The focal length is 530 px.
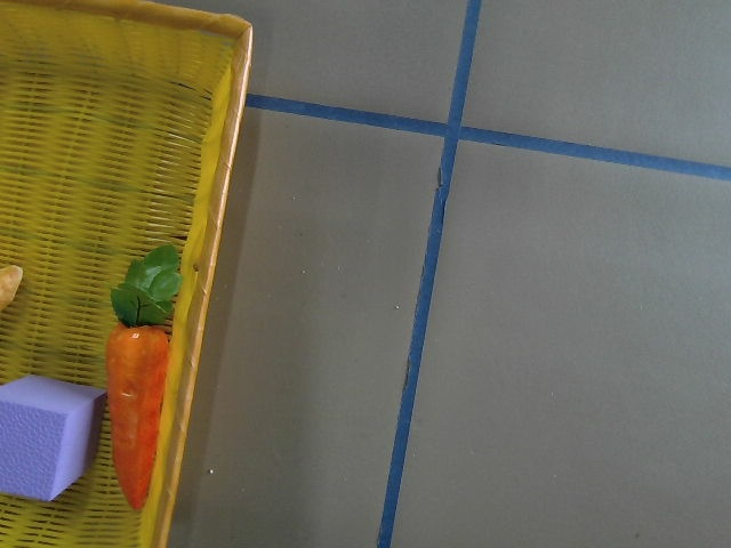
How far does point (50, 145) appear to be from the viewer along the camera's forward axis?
0.398m

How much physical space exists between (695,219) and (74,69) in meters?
0.481

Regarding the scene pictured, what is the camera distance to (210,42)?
351 millimetres

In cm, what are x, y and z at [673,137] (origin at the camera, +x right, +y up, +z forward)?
(23.1, 10.2, 39.7)

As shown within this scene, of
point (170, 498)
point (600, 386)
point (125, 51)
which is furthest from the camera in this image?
point (600, 386)

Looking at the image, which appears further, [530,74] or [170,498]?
[530,74]

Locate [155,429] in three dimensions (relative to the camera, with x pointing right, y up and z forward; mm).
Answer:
(-149, -111, 373)

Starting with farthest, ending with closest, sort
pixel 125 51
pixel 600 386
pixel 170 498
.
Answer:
pixel 600 386
pixel 125 51
pixel 170 498

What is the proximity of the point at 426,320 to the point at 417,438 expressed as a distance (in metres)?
0.092

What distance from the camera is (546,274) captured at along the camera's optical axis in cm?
40.2

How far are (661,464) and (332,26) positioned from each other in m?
0.417

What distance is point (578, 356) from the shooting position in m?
0.403

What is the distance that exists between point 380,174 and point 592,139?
16.1 centimetres

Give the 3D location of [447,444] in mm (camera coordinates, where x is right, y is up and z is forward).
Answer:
(62, -133, 406)

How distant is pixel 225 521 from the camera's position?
1.344 ft

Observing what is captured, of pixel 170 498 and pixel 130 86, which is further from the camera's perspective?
pixel 130 86

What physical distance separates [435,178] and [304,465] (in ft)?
0.795

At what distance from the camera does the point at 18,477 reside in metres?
0.343

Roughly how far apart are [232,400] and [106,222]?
0.545 feet

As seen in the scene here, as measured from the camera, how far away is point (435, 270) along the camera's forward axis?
403mm

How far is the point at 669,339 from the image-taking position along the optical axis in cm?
40.1

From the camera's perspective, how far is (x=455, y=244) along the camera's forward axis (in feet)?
1.321

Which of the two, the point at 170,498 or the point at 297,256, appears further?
the point at 297,256
